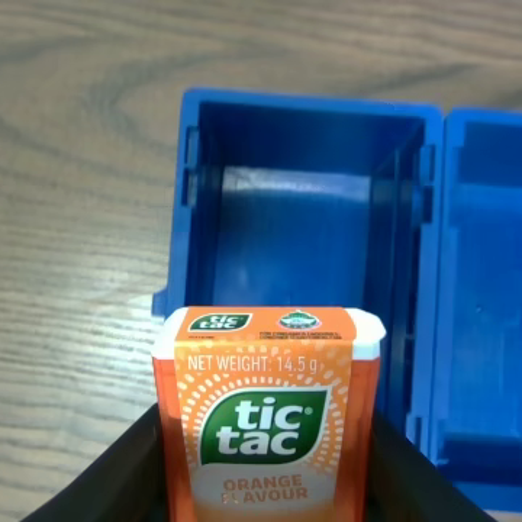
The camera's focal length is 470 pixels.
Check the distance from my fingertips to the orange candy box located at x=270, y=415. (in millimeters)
about 26 millimeters

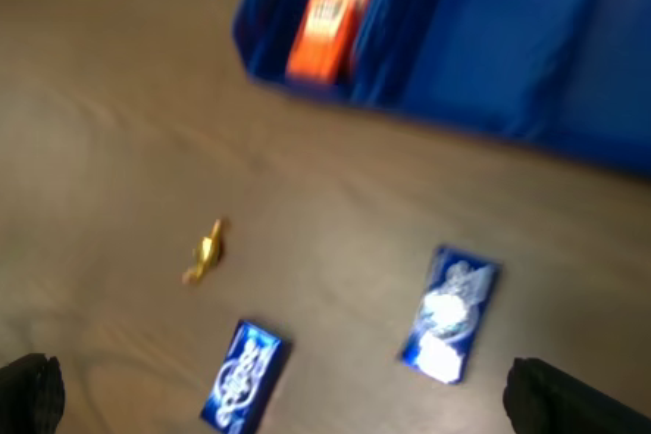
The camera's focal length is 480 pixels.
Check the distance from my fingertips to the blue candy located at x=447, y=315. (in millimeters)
about 209 millimeters

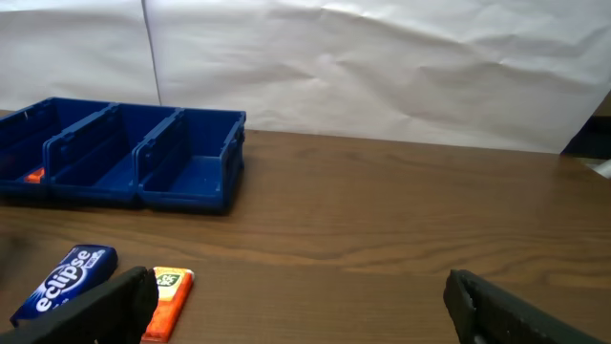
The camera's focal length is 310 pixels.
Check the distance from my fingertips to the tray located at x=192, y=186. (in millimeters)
about 364 millimeters

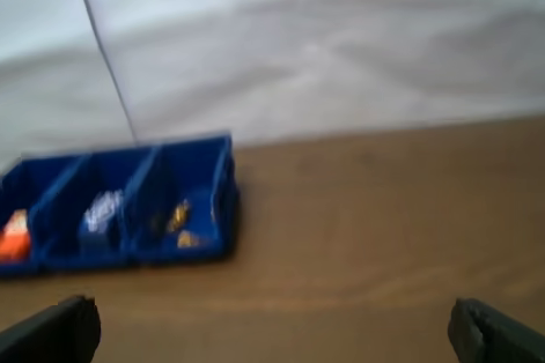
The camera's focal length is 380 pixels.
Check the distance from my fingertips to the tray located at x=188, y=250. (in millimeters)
about 303 millimeters

